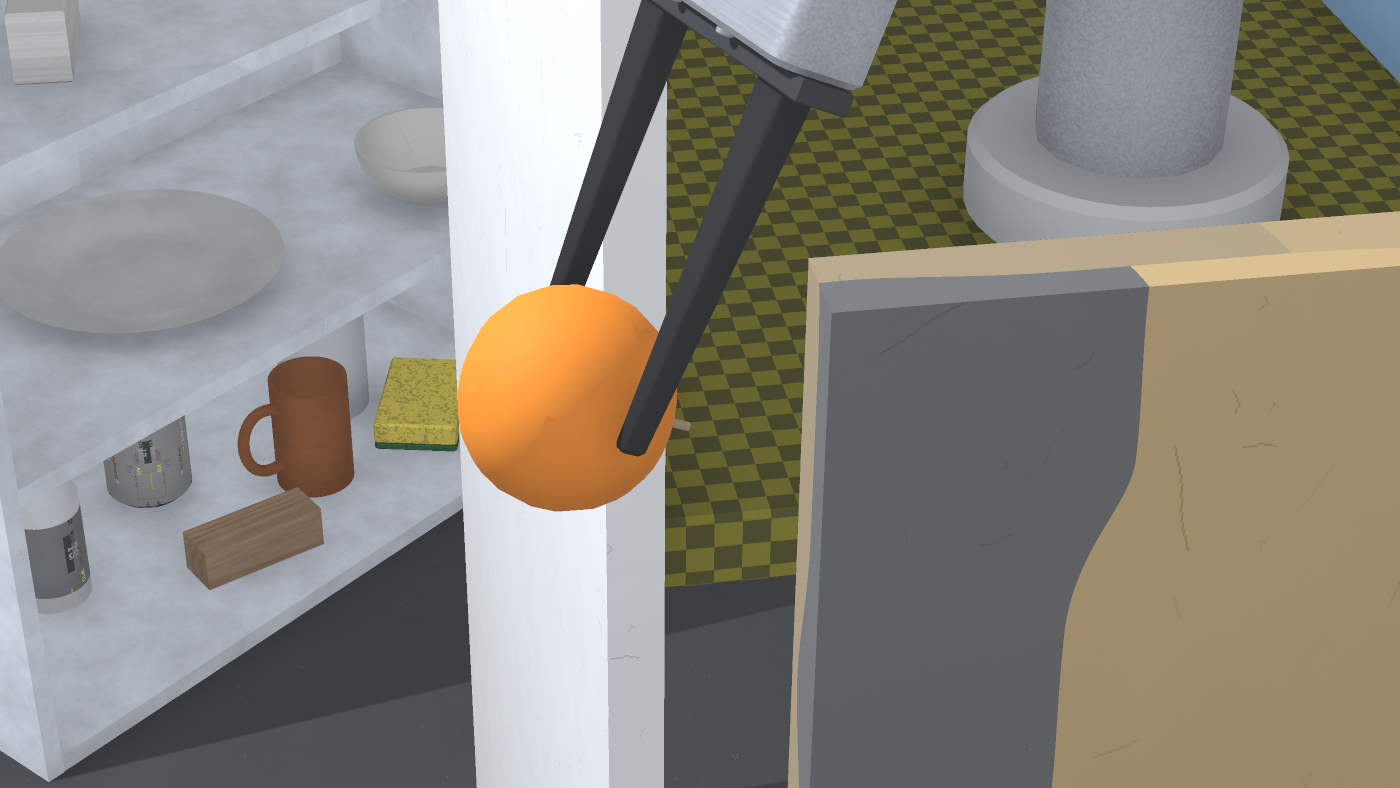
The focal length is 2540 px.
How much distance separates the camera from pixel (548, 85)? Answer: ~0.916 m
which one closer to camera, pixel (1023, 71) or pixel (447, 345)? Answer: pixel (1023, 71)
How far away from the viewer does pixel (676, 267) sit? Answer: ~1.014 m
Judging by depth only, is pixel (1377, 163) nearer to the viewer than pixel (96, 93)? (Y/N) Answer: Y
